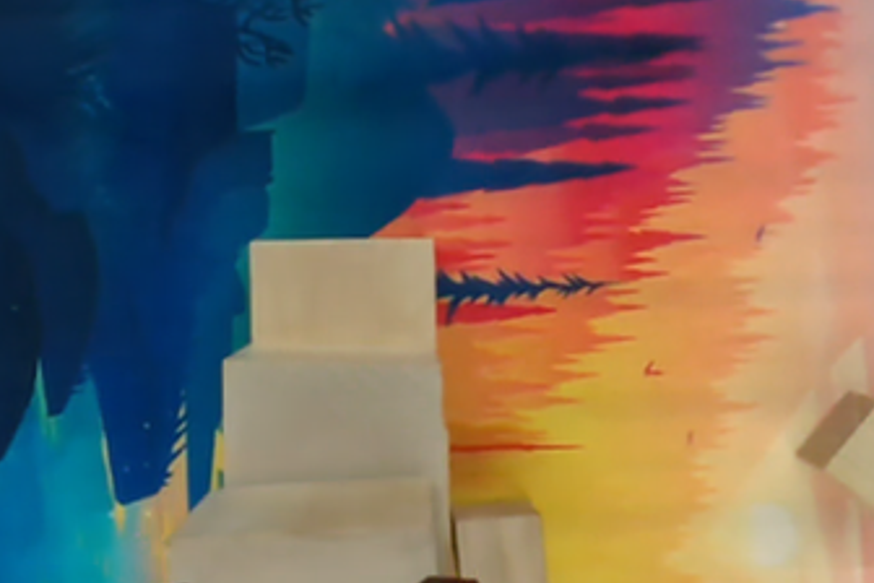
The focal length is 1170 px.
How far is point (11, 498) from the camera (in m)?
0.445
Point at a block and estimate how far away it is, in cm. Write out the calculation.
Location: (339, 292)
Edges: (251, 296), (433, 296)
Apparent span = 433 - 251 = 182 px
Real span ≈ 5.8 cm
Distance from the camera = focal length · real span / apparent span = 1170 · 5.8 / 182 = 37.3 cm
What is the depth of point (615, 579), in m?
0.429
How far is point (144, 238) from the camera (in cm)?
43.7
